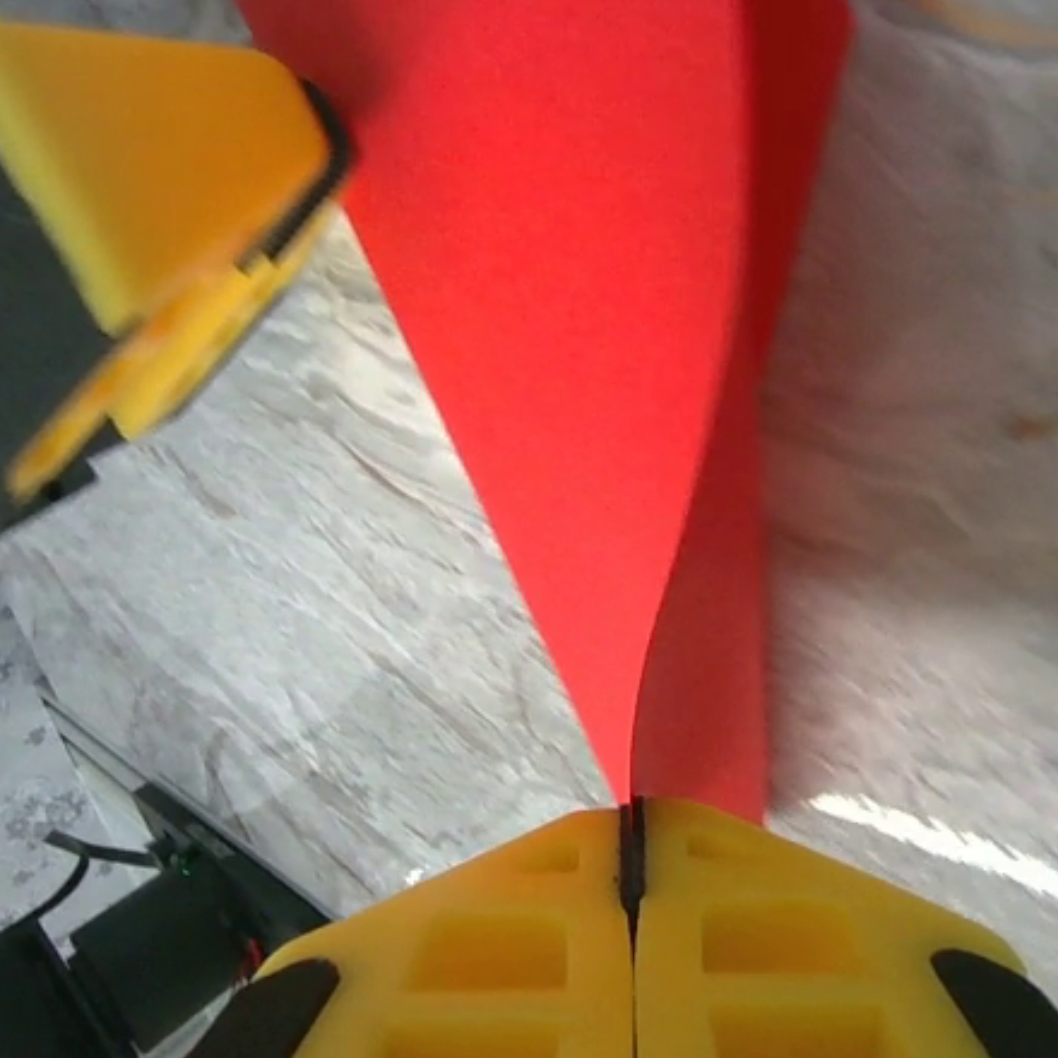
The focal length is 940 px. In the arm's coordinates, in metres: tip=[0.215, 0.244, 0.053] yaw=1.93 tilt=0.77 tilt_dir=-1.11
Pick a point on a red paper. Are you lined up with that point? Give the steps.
Red paper: pixel (587, 104)
Spot straight below the gripper: (855, 656)
Gap right in the picture ≈ -0.039 m
Gap up in the picture ≈ 0.063 m
Picture right, in the arm's axes = (cos(yaw), sin(yaw)) = (cos(1.93), sin(1.93)) = (-0.352, 0.936)
Picture up, in the arm's axes = (-sin(yaw), cos(yaw)) = (-0.936, -0.352)
Move = gap right × picture right + gap up × picture up = -0.039 × (-0.352, 0.936) + 0.063 × (-0.936, -0.352) = (-0.045, -0.059) m
New position = tip + move = (0.215, 0.244) + (-0.045, -0.059) = (0.170, 0.185) m
Distance to move = √((-0.045)² + (-0.059)²) = 0.074 m
Lined up (within 0.02 m)? 0.074 ≥ 0.02, so no
